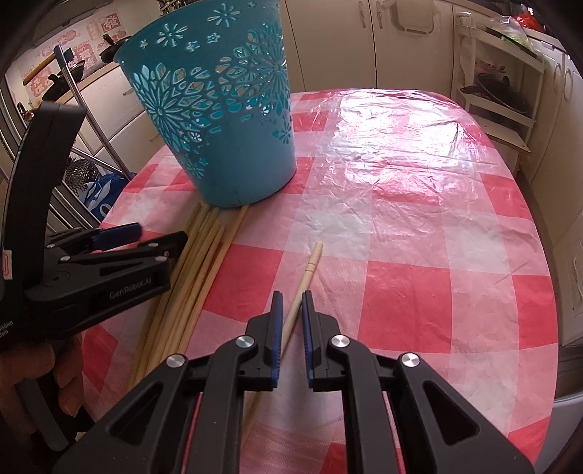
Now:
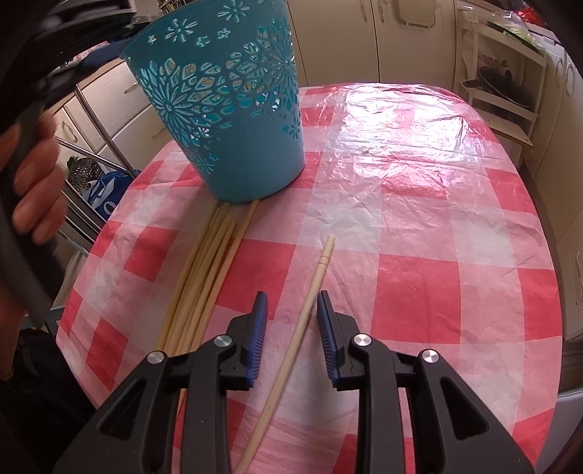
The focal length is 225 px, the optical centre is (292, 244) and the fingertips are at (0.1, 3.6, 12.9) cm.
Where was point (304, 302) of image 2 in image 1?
[290, 307]
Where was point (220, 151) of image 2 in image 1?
[209, 155]
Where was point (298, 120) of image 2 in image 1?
[289, 125]
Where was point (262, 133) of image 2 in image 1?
[251, 138]
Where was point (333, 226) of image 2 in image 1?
[322, 232]
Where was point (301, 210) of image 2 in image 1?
[290, 215]
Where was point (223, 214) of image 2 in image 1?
[213, 219]
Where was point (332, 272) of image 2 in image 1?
[319, 279]
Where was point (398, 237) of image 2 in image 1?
[388, 243]
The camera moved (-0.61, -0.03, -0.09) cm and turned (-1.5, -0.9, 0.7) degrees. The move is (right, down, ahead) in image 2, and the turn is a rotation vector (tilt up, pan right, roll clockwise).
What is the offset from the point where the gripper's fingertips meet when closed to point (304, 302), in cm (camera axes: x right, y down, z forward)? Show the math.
Same point in image 1: (290, 307)
Lens distortion: small
Without the rotation = (290, 307) rotated by (1.5, 0.9, -0.7) degrees = (294, 301)
Shift in x = 294 - 304 = -10 px
Pixels from centre = 294 - 292 = 2 px
Depth = (focal length × move right - pixels from centre × move ahead) / shift = (225 × (-0.61) - 2 × (-0.09)) / (-10) = (-137.25 - (-0.18)) / (-10) = -137.07 / (-10) = 13.7 cm
Right of the camera = (x - centre x) × depth / focal length = (304 - 292) × 13.7 / 225 = 0.7 cm
Down from the camera = (y - centre y) × depth / focal length = (302 - 244) × 13.7 / 225 = 3.5 cm
From the fingertips = (right, down, depth) - fingertips = (0.7, 3.5, 13.7) - (0.1, 3.6, 12.9) = (0.6, -0.1, 0.8) cm
Would closing now pinch that exact spot? maybe
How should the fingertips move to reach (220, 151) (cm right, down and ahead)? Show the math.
Same point in image 1: (209, 155)
Lens distortion: too large to triangulate
Estimated depth ≈ 14.1 cm
Right of the camera ≈ -5.0 cm
Down from the camera ≈ -6.5 cm
From the fingertips = (right, down, depth) - fingertips = (-5.0, -6.5, 14.1) - (0.1, 3.6, 12.9) = (-5.1, -10.1, 1.2) cm
Would closing now pinch that exact spot? no
